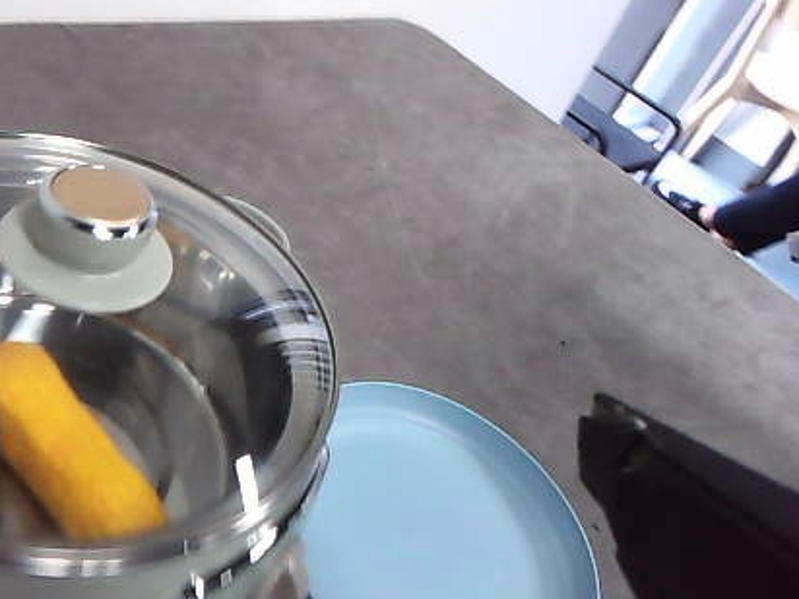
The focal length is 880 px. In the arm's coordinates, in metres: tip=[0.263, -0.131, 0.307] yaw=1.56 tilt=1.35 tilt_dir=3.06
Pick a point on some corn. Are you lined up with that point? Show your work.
Corn: at (63, 442)
Going straight down, the gripper lands: below the image
Gap right in the image ≈ -0.041 m
Gap up in the image ≈ 0.166 m
Image right, in the arm's axes = (cos(yaw), sin(yaw)) = (cos(1.56), sin(1.56)) = (0.011, 1.000)
Image up, in the arm's axes = (-sin(yaw), cos(yaw)) = (-1.000, 0.011)
Move = gap right × image right + gap up × image up = -0.041 × (0.011, 1.000) + 0.166 × (-1.000, 0.011) = (-0.166, -0.039) m
New position = tip + move = (0.263, -0.131) + (-0.166, -0.039) = (0.097, -0.170) m
Length of the move = √((-0.166)² + (-0.039)²) = 0.171 m
Lined up (within 0.02 m)? 0.171 ≥ 0.02, so no
